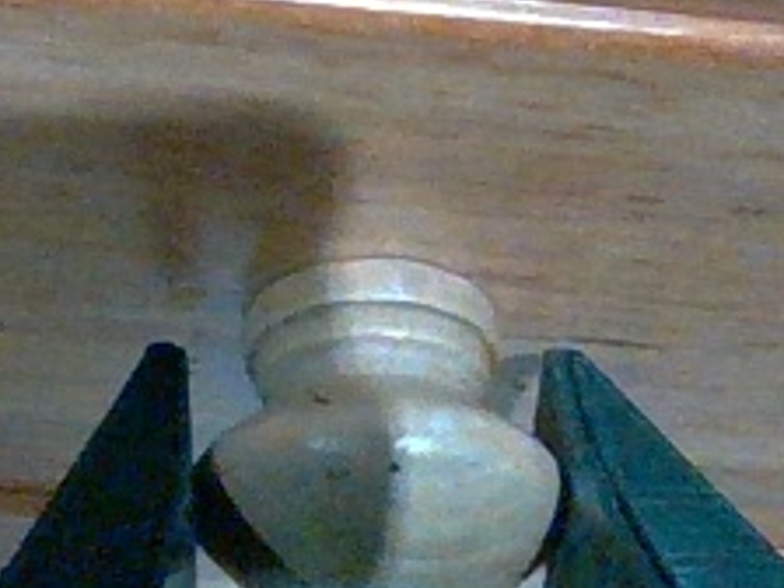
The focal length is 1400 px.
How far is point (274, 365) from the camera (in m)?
0.092
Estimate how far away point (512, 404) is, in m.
0.106
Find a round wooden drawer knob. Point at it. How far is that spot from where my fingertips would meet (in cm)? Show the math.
Where the fingertips would meet: pixel (355, 405), depth ≈ 10.2 cm
Round wooden drawer knob: pixel (376, 484), depth ≈ 8.3 cm
Forward = object depth - fingertip depth = 8.3 - 10.2 = -1.9 cm
Right of the fingertips ≈ 0.0 cm
Down from the fingertips ≈ 0.1 cm
Distance = sqrt(forward^2 + right^2 + down^2) = sqrt((-1.9)^2 + 0.0^2 + 0.1^2) = 1.9 cm
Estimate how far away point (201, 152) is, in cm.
8.5
